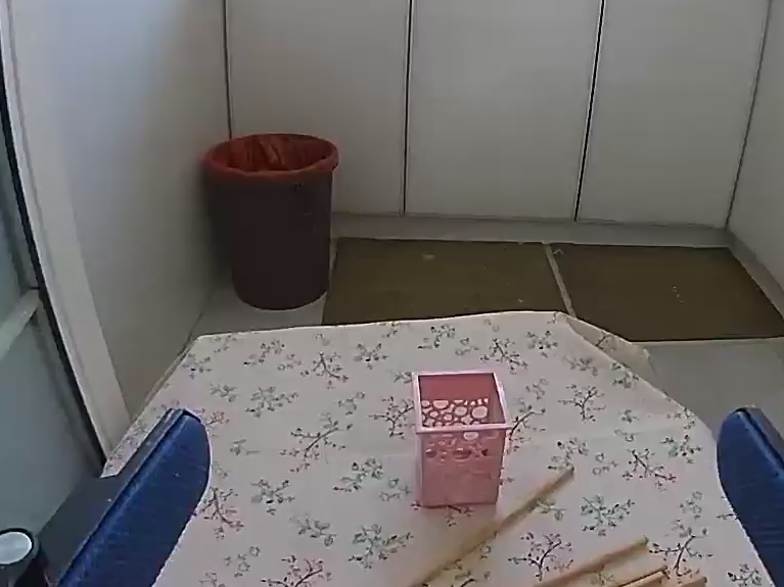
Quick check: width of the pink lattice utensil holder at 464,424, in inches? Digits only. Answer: 2.8
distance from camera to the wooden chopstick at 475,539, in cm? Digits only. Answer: 49.3
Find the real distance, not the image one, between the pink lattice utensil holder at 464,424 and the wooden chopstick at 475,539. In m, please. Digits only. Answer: 0.107
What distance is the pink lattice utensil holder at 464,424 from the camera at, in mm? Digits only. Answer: 490
